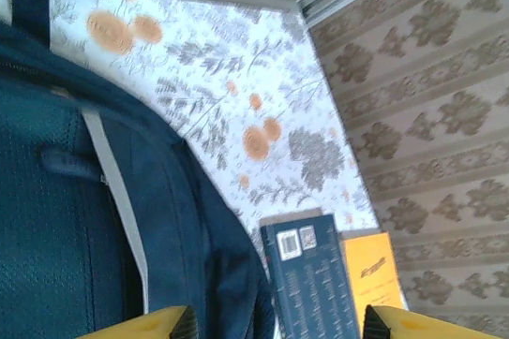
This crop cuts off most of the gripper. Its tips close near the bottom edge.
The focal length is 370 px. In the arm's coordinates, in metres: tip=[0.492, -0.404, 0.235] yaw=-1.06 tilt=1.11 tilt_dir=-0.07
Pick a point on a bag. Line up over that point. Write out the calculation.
Bag: at (65, 245)
Where the gripper would land: (67, 333)
Gap right in the picture ≈ -0.011 m
Gap up in the picture ≈ 0.043 m
Picture right, in the arm's axes = (cos(yaw), sin(yaw)) = (cos(-1.06), sin(-1.06)) = (0.489, -0.872)
Picture up, in the arm's axes = (-sin(yaw), cos(yaw)) = (0.872, 0.489)
Move = gap right · picture right + gap up · picture up = -0.011 · (0.489, -0.872) + 0.043 · (0.872, 0.489) = (0.032, 0.031) m
New position = tip + move = (0.492, -0.404) + (0.032, 0.031) = (0.524, -0.373) m
Length of the move = √(0.032² + 0.031²) = 0.045 m
Already lined up (within 0.02 m)? 0.045 ≥ 0.02, so no
